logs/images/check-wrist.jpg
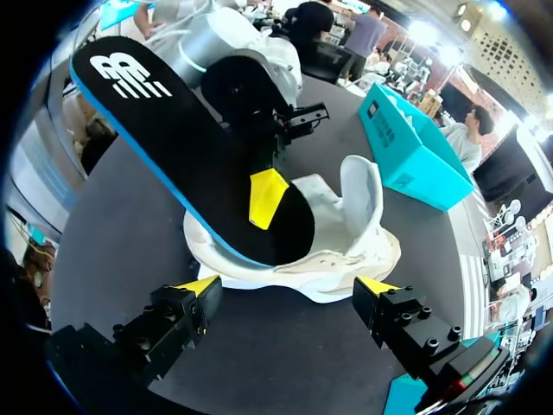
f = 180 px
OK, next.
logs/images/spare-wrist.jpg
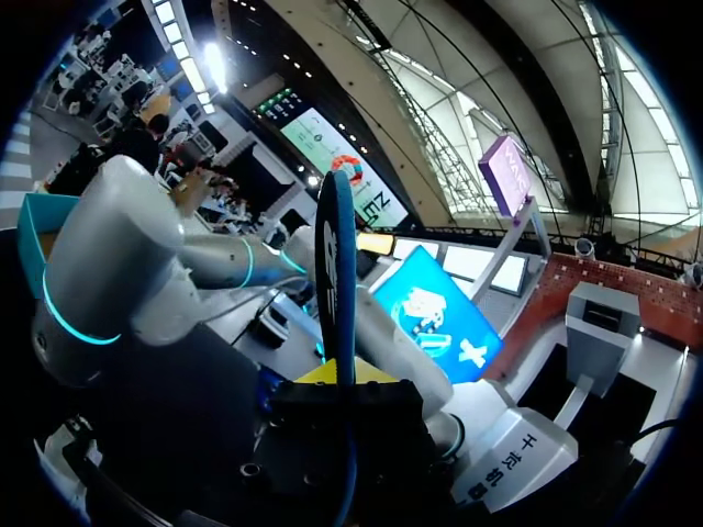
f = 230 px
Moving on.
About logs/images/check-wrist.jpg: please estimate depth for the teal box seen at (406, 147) I'd estimate 11.9 in.
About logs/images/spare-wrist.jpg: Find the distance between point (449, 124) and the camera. The depth is 195.2 in.
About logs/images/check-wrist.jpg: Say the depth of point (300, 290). 8.0 in or so.
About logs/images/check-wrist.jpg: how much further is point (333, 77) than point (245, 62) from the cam 47.1 in.
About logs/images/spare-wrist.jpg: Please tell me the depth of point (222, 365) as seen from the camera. 29.2 in or so.
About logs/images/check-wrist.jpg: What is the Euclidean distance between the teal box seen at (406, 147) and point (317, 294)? 13.0 in or so.
